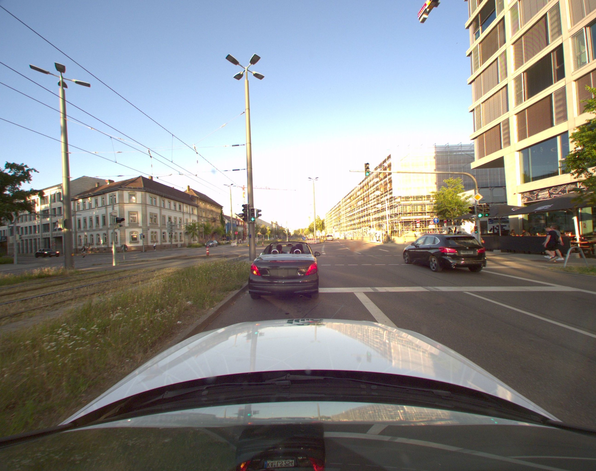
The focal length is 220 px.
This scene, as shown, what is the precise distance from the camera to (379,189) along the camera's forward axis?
233 feet

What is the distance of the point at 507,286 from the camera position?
640 cm

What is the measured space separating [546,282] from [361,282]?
564 cm

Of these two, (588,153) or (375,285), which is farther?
(588,153)

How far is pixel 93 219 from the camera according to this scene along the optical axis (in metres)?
46.9

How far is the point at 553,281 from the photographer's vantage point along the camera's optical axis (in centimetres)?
709

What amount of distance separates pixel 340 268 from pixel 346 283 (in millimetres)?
2847

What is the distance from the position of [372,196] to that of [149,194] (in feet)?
203

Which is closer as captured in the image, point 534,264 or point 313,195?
point 534,264

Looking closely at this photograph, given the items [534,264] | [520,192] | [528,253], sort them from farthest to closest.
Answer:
[520,192] → [528,253] → [534,264]

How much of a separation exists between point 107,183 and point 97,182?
2224 millimetres

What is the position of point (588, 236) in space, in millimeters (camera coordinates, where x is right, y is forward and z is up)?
(17702, 13795, -164)

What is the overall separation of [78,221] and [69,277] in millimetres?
56679

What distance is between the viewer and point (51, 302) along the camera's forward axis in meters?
5.54

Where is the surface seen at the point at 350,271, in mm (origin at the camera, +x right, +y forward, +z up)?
(1988, 9263, -1535)

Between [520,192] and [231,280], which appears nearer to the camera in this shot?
[231,280]

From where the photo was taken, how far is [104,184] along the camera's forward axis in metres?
60.3

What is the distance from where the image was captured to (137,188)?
1740 inches

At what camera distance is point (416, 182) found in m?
52.7

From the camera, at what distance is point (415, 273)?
8.80 m

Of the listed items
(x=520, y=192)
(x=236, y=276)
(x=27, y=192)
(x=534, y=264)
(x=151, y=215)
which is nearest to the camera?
(x=236, y=276)

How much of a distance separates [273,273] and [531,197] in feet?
80.5

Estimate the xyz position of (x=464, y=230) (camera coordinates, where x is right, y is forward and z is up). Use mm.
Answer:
(22025, 30209, 455)
